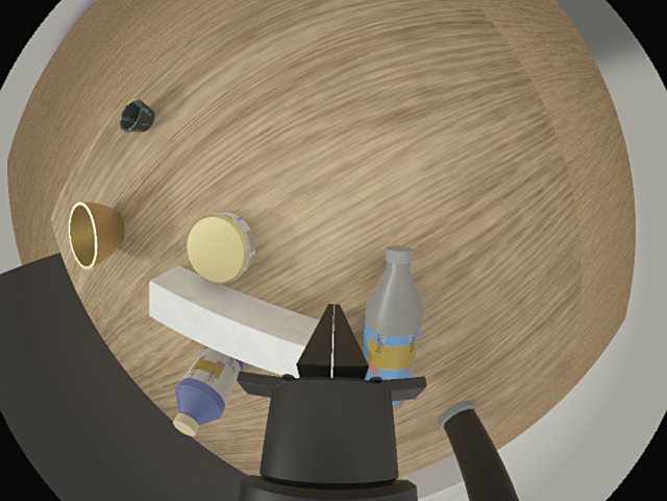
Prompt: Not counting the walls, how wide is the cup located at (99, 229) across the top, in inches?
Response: 4 inches

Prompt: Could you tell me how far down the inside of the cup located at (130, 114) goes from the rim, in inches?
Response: 1 inch

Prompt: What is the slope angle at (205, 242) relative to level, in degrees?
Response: 0°

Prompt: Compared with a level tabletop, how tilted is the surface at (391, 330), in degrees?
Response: 20°

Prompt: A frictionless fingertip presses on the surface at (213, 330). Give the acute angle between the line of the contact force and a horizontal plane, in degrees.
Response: 90°

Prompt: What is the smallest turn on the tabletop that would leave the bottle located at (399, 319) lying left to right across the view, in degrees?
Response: 89°

